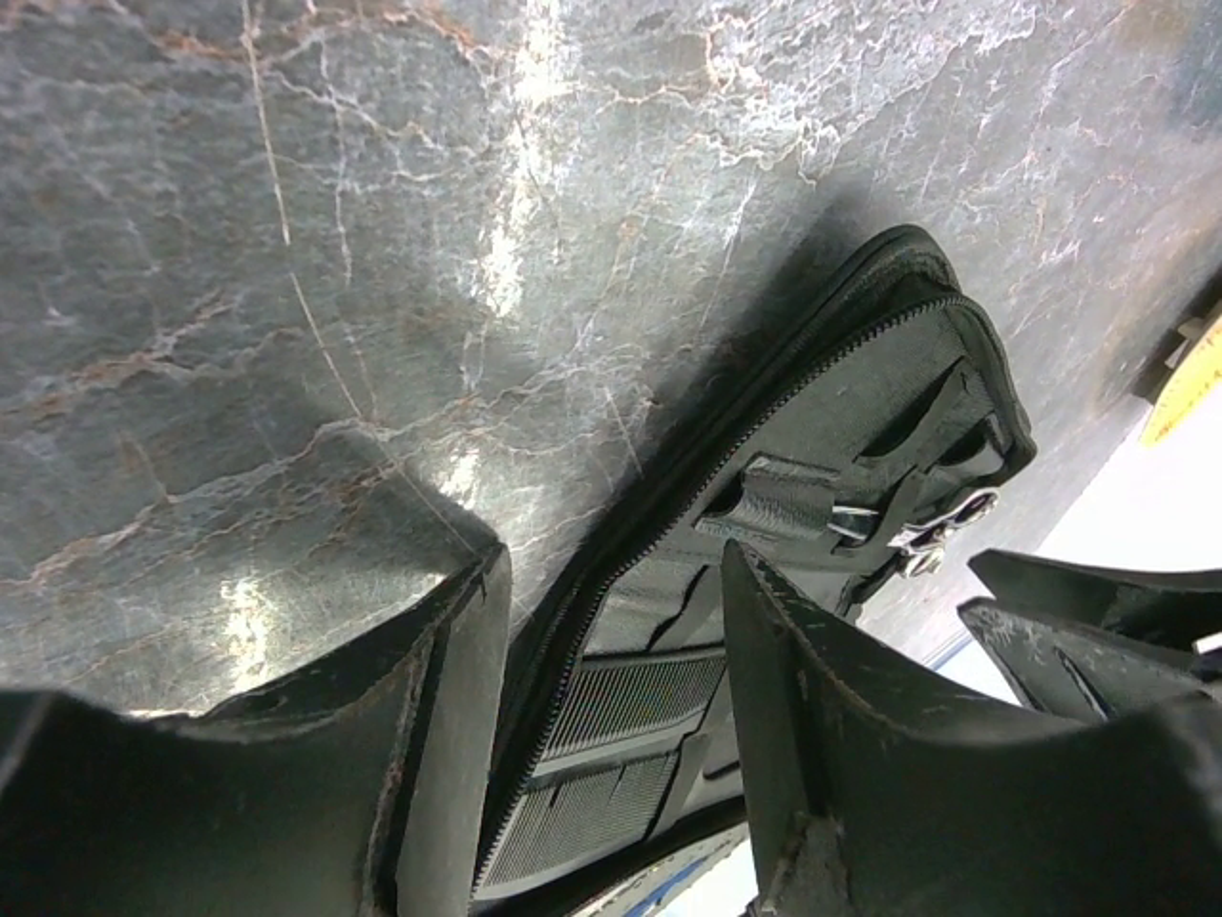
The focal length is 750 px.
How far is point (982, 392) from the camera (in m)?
0.25
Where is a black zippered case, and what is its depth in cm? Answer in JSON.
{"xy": [881, 411], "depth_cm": 20.7}
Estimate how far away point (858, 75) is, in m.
0.13
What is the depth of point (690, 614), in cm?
22.0
